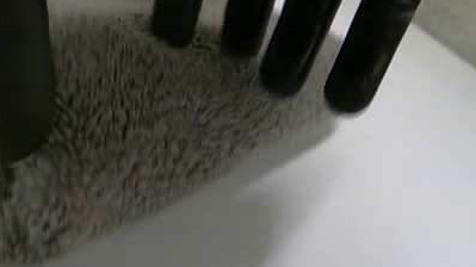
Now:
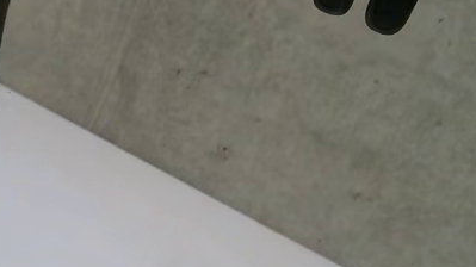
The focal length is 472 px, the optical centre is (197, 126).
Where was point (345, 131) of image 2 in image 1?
out of view
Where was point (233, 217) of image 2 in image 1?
[456, 61]
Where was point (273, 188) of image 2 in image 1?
out of view
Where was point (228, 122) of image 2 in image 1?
out of view
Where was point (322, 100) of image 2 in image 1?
out of view
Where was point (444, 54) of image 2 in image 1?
out of view
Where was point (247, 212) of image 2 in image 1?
[473, 62]
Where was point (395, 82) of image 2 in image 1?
out of view
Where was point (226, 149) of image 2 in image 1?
out of view
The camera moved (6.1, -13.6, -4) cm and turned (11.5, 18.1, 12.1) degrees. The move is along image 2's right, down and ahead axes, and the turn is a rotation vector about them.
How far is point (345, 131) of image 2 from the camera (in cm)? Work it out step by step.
In image 1: out of view, so can't triangulate
Depth ≈ 66.0 cm
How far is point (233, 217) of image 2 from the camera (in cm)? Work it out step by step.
In image 1: (456, 61)
Lens distortion: small
Corrected for the turn = (456, 61) rotated by (-11.5, -18.1, -12.1) degrees = (277, 126)
Shift in y = 126 - 217 = -91 px
Pixels from centre = 126 - 126 = 0 px
Depth = (focal length × move down - pixels from centre × move ahead) / shift = (472 × (-13.6) - 0 × (-4)) / (-91) = (-6419.2 - 0) / (-91) = -6419.2 / (-91) = 70.5 cm
